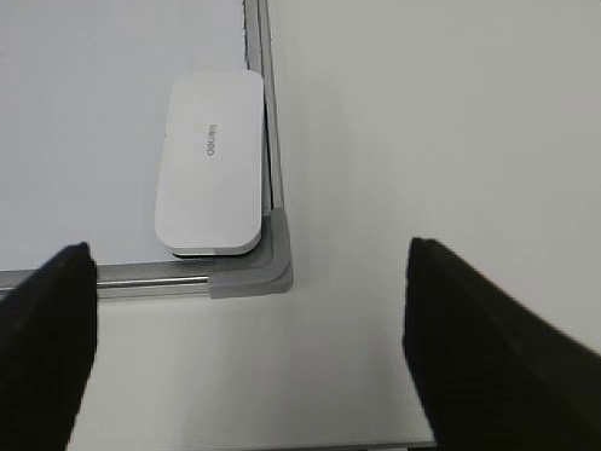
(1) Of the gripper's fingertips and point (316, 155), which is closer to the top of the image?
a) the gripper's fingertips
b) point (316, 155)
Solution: b)
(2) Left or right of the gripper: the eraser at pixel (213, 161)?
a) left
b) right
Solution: a)
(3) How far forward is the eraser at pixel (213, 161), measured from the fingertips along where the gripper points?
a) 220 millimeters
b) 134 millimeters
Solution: a)
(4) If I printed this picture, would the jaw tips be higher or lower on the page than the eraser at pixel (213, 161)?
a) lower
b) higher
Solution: a)
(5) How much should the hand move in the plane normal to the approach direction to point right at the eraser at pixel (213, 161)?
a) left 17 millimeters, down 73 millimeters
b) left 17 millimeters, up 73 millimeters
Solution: a)
